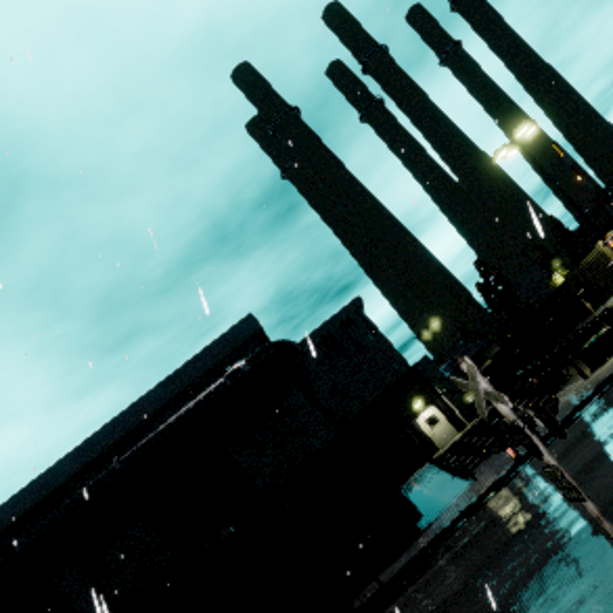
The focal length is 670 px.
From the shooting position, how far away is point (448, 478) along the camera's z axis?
28.5 m

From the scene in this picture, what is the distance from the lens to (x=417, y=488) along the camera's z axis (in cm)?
3056

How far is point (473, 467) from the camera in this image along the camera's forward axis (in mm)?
29834

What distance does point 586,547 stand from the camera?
906 centimetres

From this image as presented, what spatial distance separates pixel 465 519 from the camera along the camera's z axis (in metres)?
20.0

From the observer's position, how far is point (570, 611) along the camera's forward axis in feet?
24.6

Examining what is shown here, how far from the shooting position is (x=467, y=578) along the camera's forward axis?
1330 centimetres

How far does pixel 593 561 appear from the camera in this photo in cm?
835
